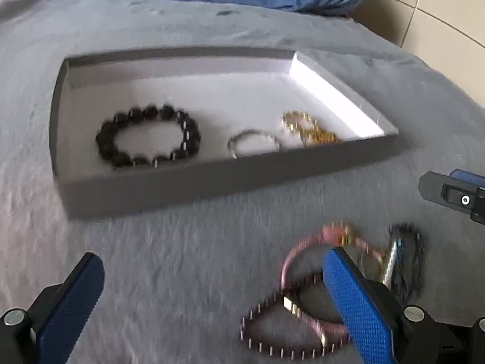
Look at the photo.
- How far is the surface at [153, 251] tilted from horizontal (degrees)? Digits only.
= 0
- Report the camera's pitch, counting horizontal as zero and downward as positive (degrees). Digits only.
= 42
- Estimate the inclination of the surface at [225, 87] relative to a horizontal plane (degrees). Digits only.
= 2
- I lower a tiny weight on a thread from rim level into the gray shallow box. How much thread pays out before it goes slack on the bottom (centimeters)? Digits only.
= 3
